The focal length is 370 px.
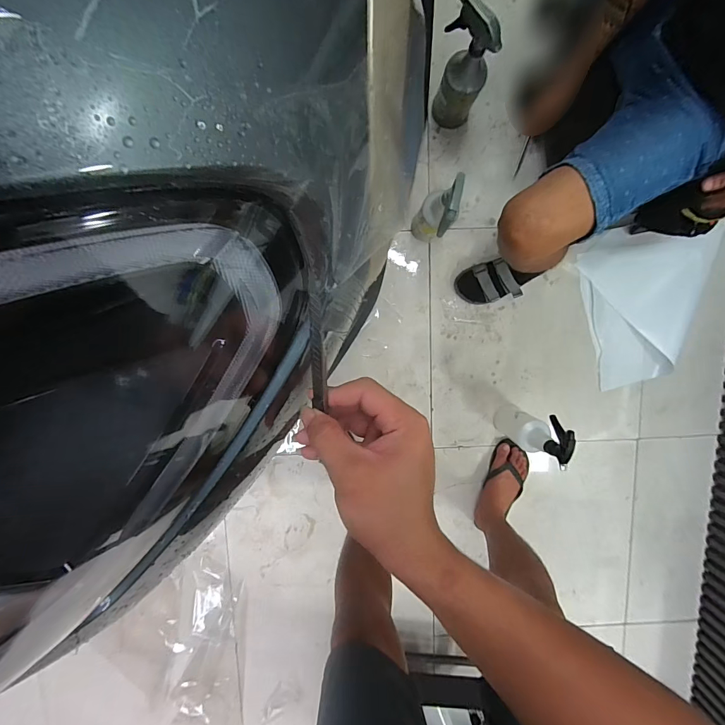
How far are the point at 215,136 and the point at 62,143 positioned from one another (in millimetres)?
46

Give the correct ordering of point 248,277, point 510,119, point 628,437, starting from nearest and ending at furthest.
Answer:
point 248,277
point 510,119
point 628,437

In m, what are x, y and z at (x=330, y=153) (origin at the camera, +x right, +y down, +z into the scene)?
(-0.015, -0.098, 0.174)

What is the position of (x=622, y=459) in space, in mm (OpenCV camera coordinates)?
(759, 282, 1076)

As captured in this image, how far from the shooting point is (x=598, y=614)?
1112 millimetres

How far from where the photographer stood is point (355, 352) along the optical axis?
1.00m

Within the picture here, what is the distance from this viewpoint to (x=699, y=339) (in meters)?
1.03

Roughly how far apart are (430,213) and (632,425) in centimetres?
84.3

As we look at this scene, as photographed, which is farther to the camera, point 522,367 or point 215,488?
point 522,367

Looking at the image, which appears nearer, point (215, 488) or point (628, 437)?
point (215, 488)

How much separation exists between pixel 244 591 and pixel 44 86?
126.2 cm

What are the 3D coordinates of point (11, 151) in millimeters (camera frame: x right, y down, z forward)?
(-91, -55, 96)

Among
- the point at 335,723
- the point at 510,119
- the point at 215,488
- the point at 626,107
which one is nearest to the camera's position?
the point at 215,488

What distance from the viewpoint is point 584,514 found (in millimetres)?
1090

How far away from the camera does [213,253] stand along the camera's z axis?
16.9 cm

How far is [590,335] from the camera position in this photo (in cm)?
101.7

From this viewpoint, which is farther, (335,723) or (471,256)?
(471,256)

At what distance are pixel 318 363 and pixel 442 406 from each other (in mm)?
842

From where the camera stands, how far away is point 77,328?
11.47 inches

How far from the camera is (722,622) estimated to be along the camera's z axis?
3.491ft

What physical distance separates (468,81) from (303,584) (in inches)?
53.07

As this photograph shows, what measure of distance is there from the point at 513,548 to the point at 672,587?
0.75 metres

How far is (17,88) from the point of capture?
9.3cm
